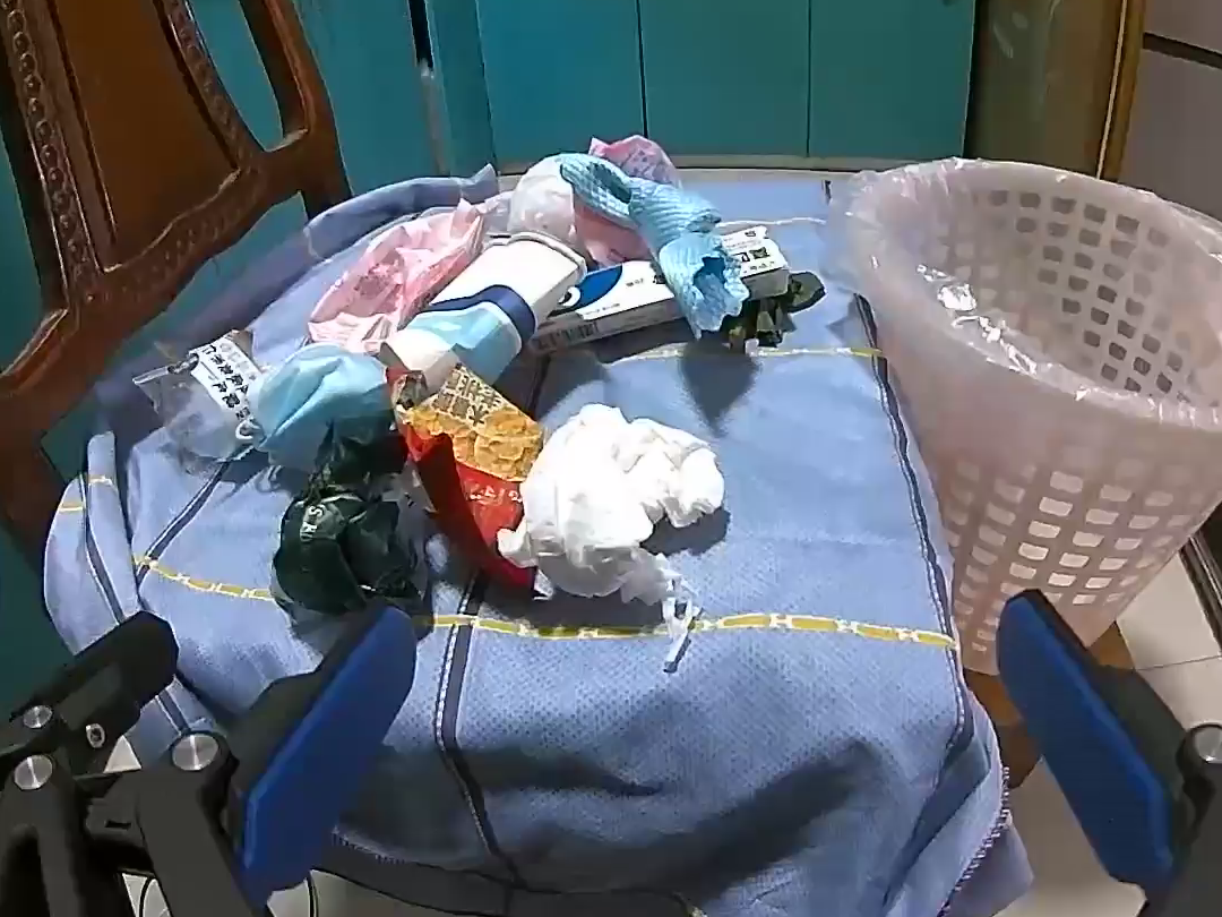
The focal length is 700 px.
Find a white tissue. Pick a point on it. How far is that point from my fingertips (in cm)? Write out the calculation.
Where the fingertips would meet: pixel (715, 596), depth ≈ 12.9 cm
White tissue: pixel (609, 478), depth ≈ 20.7 cm
Forward = object depth - fingertip depth = 20.7 - 12.9 = 7.8 cm
Right of the fingertips ≈ -3.1 cm
Down from the fingertips ≈ -1.4 cm
Straight-line distance = sqrt(forward^2 + right^2 + down^2) = sqrt(7.8^2 + (-3.1)^2 + (-1.4)^2) = 8.5 cm
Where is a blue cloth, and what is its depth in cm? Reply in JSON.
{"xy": [678, 222], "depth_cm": 31.5}
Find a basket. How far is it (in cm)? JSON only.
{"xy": [1093, 360], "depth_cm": 45.5}
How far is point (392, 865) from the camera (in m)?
0.29
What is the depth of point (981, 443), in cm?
28.9
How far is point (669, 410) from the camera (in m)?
0.30
